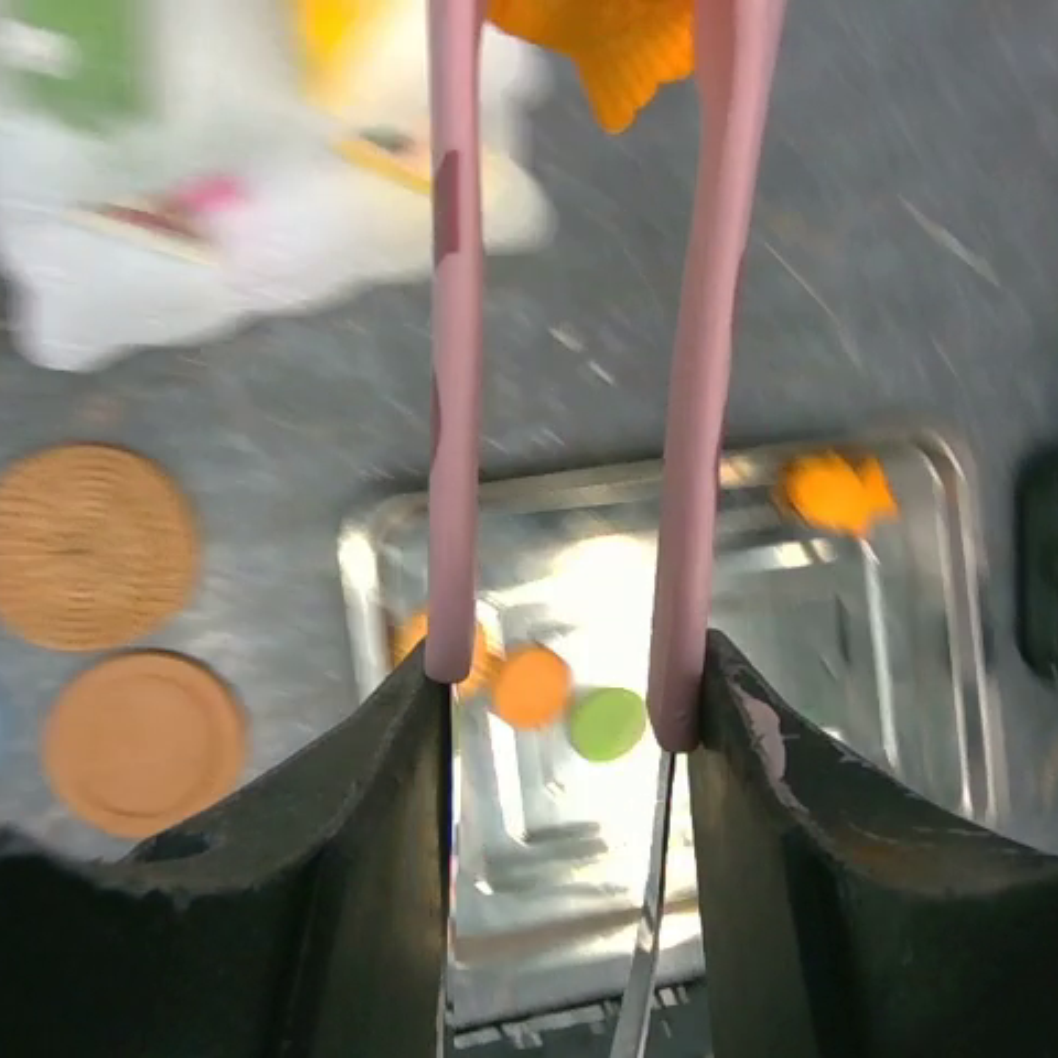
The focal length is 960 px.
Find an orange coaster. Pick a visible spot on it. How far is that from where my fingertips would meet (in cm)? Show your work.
Where the fingertips would meet: pixel (573, 651), depth: about 14.9 cm
Orange coaster: pixel (146, 728), depth: about 45.3 cm
Ahead = object depth - fingertip depth = 45.3 - 14.9 = 30.4 cm
Right of the fingertips: about -20.8 cm
Down from the fingertips: about 7.5 cm
Distance = sqrt(ahead^2 + right^2 + down^2) = sqrt(30.4^2 + (-20.8)^2 + 7.5^2) = 37.6 cm
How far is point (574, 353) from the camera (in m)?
0.50
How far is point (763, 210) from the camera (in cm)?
51.8
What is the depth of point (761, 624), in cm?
52.4
